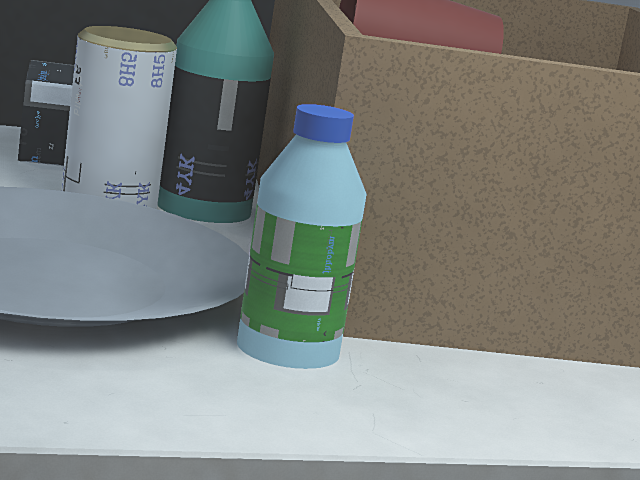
How far away does the can at [119, 114] sit from the point where this was shot in millimeters?
The depth of the can at [119, 114] is 941 millimetres.
Estimate the camera's range to the point at [38, 69]. Measure in millimeters.
The camera sees the point at [38, 69] at a depth of 1116 millimetres.
The bottle at [304, 246] is how far from the camera in millimeters?
In camera coordinates, the bottle at [304, 246] has a depth of 740 millimetres.
